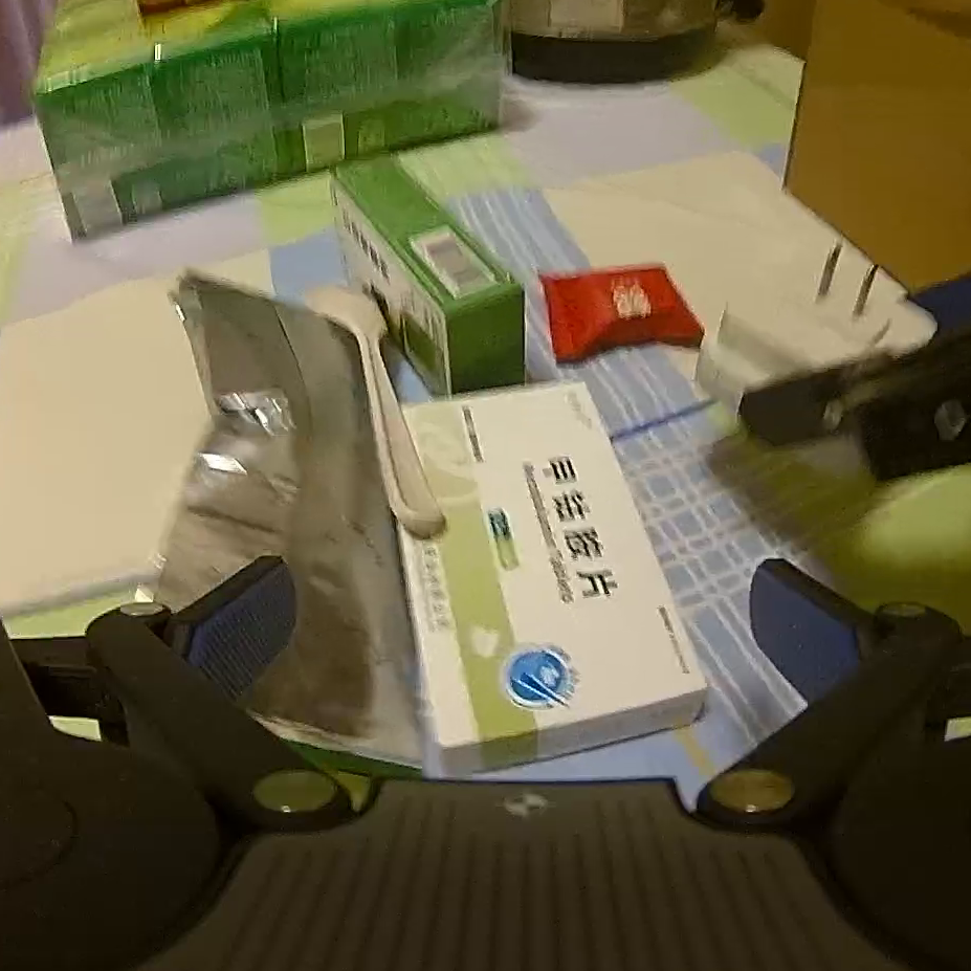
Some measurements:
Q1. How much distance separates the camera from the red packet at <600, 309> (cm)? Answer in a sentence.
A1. The distance between the lens and the red packet at <600, 309> is 29.6 centimetres.

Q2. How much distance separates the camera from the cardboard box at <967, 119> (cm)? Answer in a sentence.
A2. The distance between the lens and the cardboard box at <967, 119> is 26.5 centimetres.

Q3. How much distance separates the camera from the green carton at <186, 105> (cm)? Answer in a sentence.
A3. The distance between the lens and the green carton at <186, 105> is 33.9 centimetres.

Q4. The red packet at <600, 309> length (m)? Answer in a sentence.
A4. At full length, the red packet at <600, 309> measures close to 0.054 metres.

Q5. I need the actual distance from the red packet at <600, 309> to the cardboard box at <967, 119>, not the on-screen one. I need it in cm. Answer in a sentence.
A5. As the crow flies, the red packet at <600, 309> to the cardboard box at <967, 119> is 16.9 centimetres.

